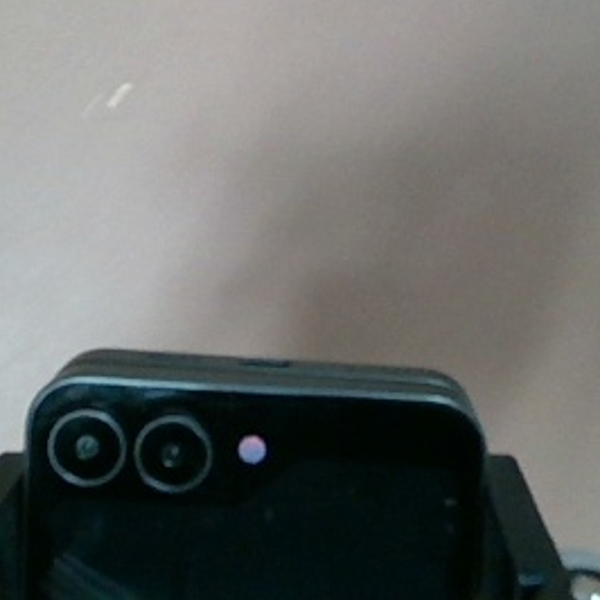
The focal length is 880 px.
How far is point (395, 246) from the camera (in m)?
0.293
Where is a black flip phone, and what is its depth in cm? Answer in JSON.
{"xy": [253, 531], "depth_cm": 13.6}
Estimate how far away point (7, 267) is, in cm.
27.9
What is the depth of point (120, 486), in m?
0.136
